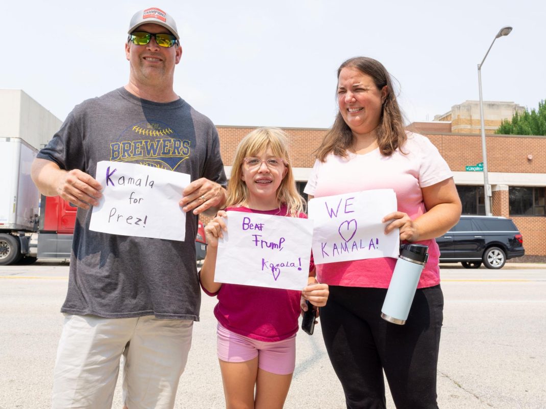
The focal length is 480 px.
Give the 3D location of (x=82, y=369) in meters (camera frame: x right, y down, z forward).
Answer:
(-0.87, 0.76, 2.19)

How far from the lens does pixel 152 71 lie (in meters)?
2.39

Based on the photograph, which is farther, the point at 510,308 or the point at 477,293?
the point at 477,293

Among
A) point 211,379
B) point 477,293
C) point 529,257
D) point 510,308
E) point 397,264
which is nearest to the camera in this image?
point 397,264

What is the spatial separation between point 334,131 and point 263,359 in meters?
1.29

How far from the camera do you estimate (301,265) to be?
252 centimetres

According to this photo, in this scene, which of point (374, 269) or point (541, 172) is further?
point (541, 172)

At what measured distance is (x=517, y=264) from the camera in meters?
19.5

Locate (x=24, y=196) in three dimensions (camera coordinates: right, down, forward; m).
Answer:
(-7.84, -0.25, 15.09)

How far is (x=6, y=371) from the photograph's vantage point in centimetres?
463

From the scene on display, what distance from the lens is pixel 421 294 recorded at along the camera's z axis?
89.8 inches

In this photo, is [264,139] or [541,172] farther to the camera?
[541,172]

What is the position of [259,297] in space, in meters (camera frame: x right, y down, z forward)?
(-0.07, 0.50, 2.57)

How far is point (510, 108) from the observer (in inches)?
2258

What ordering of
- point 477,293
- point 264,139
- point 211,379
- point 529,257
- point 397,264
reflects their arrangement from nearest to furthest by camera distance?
point 397,264 → point 264,139 → point 211,379 → point 477,293 → point 529,257

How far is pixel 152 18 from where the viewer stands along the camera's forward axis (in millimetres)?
2343

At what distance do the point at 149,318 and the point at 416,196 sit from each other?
1.43 m

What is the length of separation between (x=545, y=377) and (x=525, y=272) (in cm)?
1240

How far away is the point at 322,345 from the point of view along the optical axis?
19.2 feet

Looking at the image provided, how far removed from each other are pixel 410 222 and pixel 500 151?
24303 millimetres

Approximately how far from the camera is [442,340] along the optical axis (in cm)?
607

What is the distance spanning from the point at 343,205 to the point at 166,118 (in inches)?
39.1

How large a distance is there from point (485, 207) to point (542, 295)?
33.9 ft
